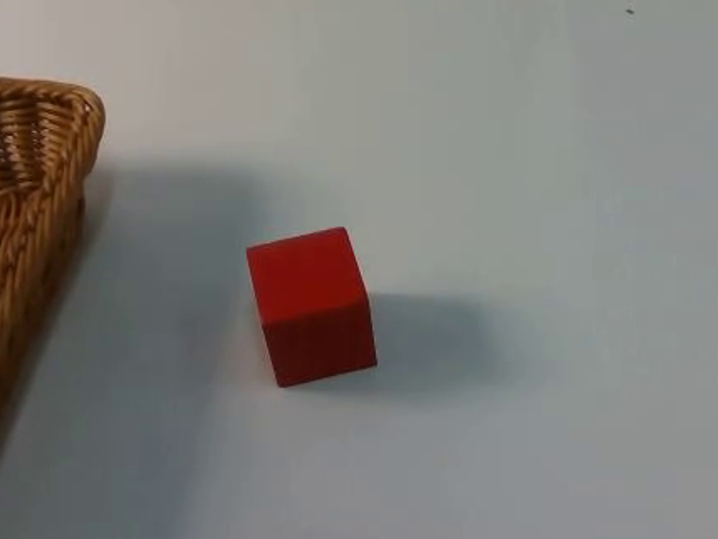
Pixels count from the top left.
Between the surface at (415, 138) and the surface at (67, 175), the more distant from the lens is the surface at (415, 138).
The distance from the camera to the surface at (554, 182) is 0.58 metres.
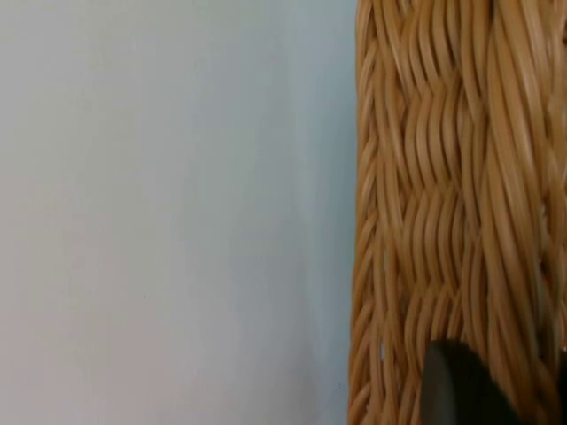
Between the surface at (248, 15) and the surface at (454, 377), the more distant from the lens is the surface at (248, 15).
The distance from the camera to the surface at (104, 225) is 0.25 metres.
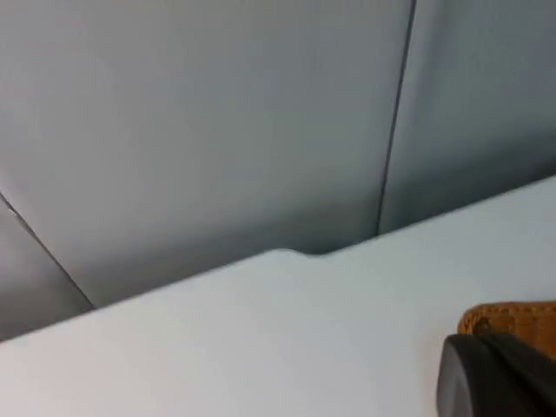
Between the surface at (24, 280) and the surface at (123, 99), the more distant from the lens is the surface at (24, 280).
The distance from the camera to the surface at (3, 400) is 0.57 metres.
